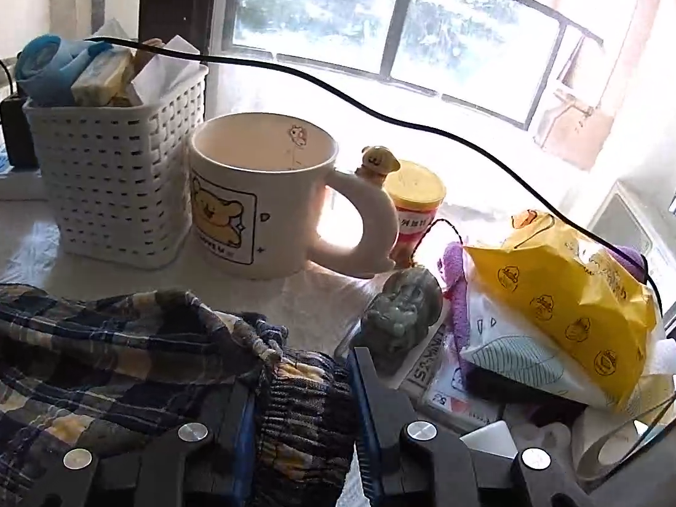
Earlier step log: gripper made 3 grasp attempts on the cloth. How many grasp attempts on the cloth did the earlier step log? The log recorded 3 grasp attempts on the cloth.
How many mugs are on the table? Just one
What's the spatial distance between the white basket seen at (120, 175) and the bear-print mug seen at (261, 199)? Use a full sentence. The direct distance between the white basket seen at (120, 175) and the bear-print mug seen at (261, 199) works out to 84 mm.
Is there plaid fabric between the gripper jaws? Yes, there is.
Would you mind estimating how wide the bear-print mug seen at (261, 199) is? Use a full sentence. Width-wise, the bear-print mug seen at (261, 199) comes in at 118 mm.
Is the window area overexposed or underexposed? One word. Overexposed
Quick one: depth of the bear-print mug seen at (261, 199)? Use a full sentence. The range from the camera to the bear-print mug seen at (261, 199) is 208 mm.
